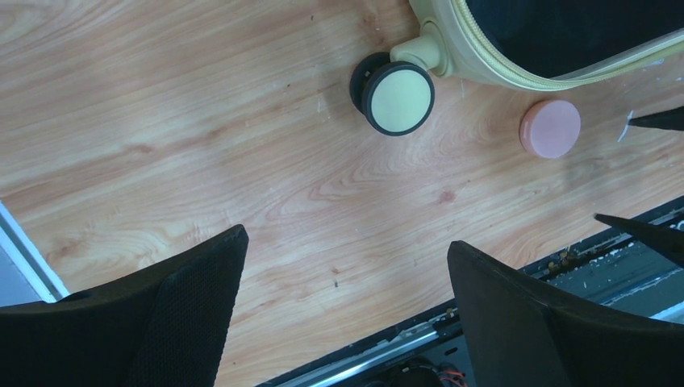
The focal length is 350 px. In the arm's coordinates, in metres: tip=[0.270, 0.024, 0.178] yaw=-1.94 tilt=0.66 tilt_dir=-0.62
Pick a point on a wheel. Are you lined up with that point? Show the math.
Wheel: pixel (390, 85)
Going straight down, the gripper lands at: (313, 174)
Offset right in the picture: about 0.050 m
Offset up in the picture: about 0.074 m
Picture right, in the arm's axes = (cos(yaw), sin(yaw)) = (cos(-1.94), sin(-1.94)) = (-0.361, -0.933)
Picture up, in the arm's axes = (-sin(yaw), cos(yaw)) = (0.933, -0.361)
Move = offset right * picture right + offset up * picture up = 0.050 * (-0.361, -0.933) + 0.074 * (0.933, -0.361) = (0.051, -0.073) m
New position = tip + move = (0.270, 0.024) + (0.051, -0.073) = (0.321, -0.049) m
Length of the move = sqrt(0.051^2 + (-0.073)^2) = 0.089 m
Lined up (within 0.02 m)? 0.089 >= 0.02, so no
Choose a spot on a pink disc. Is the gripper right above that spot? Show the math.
Pink disc: pixel (552, 121)
Going straight down, the gripper lands at: (313, 174)
Offset right in the picture: about 0.222 m
Offset up in the picture: about 0.052 m
Picture right, in the arm's axes = (cos(yaw), sin(yaw)) = (cos(-1.94), sin(-1.94)) = (-0.361, -0.933)
Picture up, in the arm's axes = (-sin(yaw), cos(yaw)) = (0.933, -0.361)
Move = offset right * picture right + offset up * picture up = 0.222 * (-0.361, -0.933) + 0.052 * (0.933, -0.361) = (-0.032, -0.226) m
New position = tip + move = (0.270, 0.024) + (-0.032, -0.226) = (0.238, -0.202) m
Length of the move = sqrt((-0.032)^2 + (-0.226)^2) = 0.228 m
Lined up (within 0.02 m)? 0.228 >= 0.02, so no
